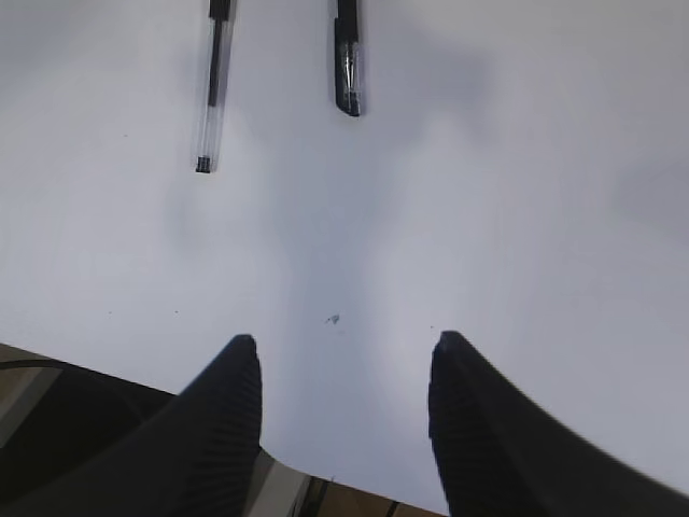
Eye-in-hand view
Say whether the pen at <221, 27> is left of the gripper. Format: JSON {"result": true}
